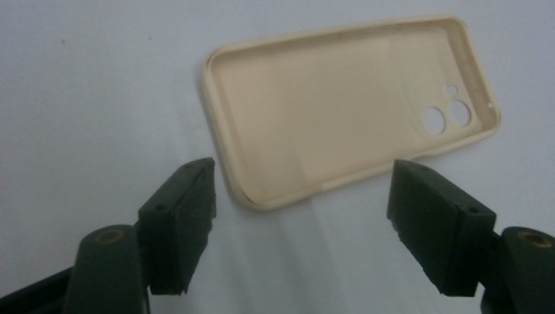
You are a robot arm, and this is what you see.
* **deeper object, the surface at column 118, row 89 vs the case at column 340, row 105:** case at column 340, row 105
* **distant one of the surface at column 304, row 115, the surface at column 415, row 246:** surface at column 304, row 115
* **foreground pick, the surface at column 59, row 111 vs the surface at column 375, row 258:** surface at column 59, row 111
